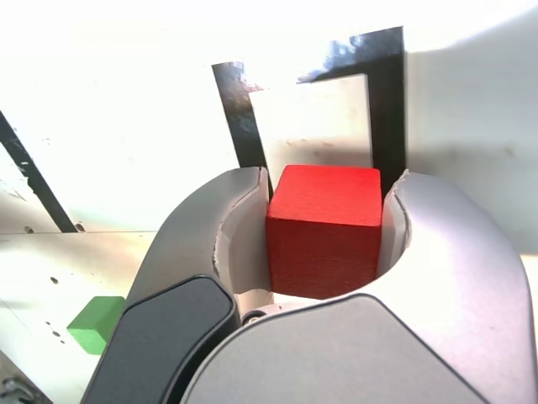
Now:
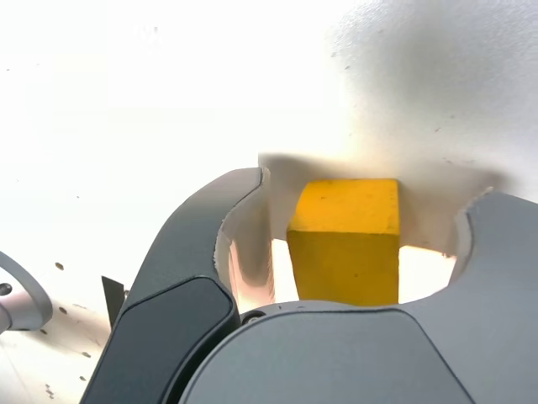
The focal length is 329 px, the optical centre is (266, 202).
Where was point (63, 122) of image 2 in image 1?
out of view
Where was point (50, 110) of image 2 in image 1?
out of view
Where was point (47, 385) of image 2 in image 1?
[49, 324]
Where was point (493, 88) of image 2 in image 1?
out of view
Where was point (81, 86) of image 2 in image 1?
out of view
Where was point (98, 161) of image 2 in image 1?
out of view
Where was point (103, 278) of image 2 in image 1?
out of view
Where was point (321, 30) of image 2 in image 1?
out of view
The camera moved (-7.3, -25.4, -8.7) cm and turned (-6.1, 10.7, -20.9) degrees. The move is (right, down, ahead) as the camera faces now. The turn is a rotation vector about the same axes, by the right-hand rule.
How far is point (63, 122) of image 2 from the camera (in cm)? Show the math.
Match in image 1: out of view, so can't triangulate
Depth by eye ≈ 18.0 cm
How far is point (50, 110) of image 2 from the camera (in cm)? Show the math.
Match in image 1: out of view, so can't triangulate
Depth by eye ≈ 17.9 cm
